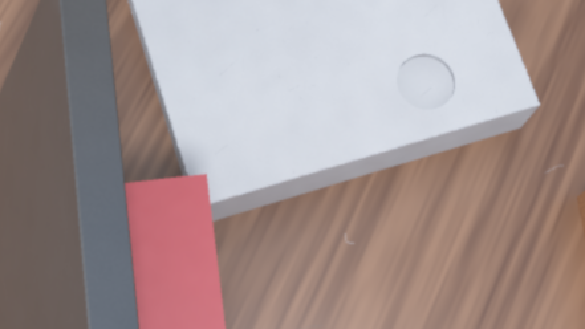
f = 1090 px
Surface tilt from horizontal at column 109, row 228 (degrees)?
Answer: 19
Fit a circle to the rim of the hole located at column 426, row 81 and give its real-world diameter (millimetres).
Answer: 26
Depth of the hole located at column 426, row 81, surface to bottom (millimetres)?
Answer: 3
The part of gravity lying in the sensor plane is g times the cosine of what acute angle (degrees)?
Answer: 73
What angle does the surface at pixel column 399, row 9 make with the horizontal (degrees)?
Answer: 0
